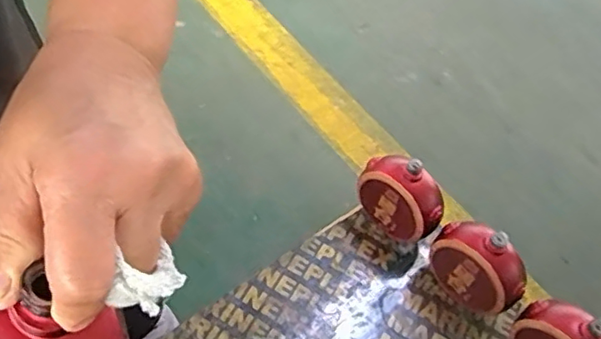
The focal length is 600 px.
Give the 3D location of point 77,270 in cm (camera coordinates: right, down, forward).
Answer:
(-7.5, 3.4, 19.5)

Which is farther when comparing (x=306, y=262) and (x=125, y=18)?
(x=306, y=262)

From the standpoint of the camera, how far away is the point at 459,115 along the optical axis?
54.03 inches

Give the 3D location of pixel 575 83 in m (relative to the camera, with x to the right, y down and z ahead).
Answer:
(0.673, -0.208, 1.535)

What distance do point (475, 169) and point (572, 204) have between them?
0.21 m

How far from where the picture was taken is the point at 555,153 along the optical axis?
1.38 meters

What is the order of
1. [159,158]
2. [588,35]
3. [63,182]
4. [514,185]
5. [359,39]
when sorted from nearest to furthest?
[63,182]
[159,158]
[514,185]
[359,39]
[588,35]

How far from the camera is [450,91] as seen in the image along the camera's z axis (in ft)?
4.57

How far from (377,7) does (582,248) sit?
2.436 ft

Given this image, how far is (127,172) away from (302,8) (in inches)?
53.33

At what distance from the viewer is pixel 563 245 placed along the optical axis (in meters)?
1.25

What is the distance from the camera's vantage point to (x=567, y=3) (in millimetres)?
1722

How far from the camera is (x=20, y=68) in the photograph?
0.50m

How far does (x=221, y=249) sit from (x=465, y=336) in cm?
46.7

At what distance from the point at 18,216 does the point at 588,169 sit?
1364 mm

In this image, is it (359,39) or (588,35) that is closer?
(359,39)

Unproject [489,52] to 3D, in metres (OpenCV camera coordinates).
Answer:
(0.467, -0.289, 1.538)

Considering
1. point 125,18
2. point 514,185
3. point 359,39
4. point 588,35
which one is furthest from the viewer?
point 588,35

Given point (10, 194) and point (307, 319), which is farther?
point (307, 319)

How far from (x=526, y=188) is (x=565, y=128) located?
238 mm

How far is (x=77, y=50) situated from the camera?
0.24m

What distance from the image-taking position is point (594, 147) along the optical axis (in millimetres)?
1426

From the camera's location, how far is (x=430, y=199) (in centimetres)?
91.6
